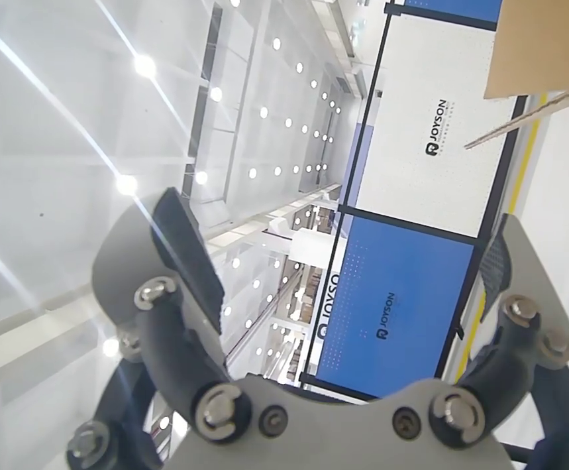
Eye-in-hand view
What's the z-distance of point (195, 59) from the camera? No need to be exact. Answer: About 8.33 m.
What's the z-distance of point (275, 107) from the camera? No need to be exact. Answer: About 11.85 m.
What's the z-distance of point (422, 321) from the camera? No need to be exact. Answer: About 2.35 m.
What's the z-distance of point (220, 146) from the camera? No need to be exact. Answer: About 10.40 m.
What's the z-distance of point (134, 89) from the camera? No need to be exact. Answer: About 7.18 m.
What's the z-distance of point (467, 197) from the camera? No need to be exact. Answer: About 2.06 m.
